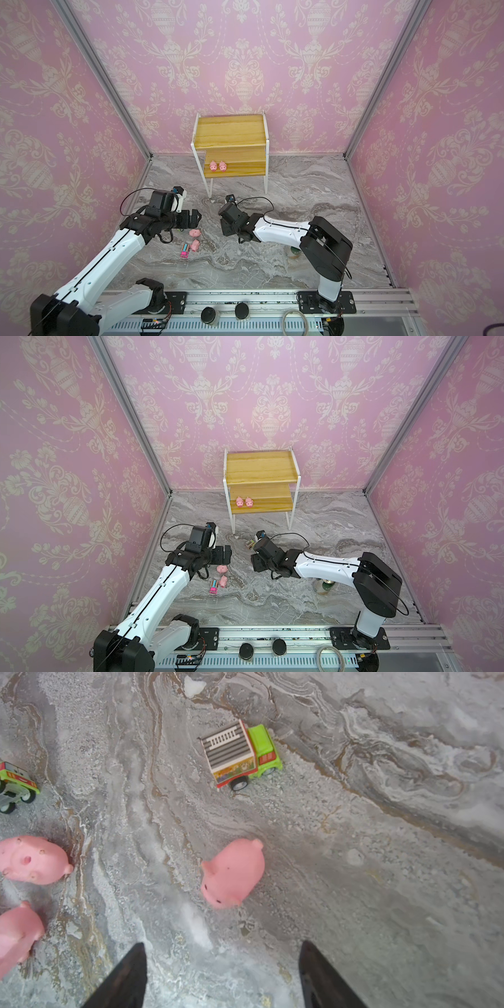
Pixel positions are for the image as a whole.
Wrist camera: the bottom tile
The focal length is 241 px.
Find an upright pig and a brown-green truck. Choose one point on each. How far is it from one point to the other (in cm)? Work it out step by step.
Upright pig: at (232, 873), depth ≈ 14.6 cm
Brown-green truck: at (241, 755), depth ≈ 14.7 cm
Gap in the image plane ≈ 6.7 cm
Depth gap = 14.7 - 14.6 = 0.1 cm
Total distance = sqrt(gap in the image plane^2 + depth gap^2) = sqrt(6.7^2 + 0.1^2) = 6.7 cm
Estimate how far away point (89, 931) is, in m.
0.181
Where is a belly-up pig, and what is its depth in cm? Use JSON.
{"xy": [29, 859], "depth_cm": 17.7}
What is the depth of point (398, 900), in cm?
14.9
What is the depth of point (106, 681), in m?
0.226
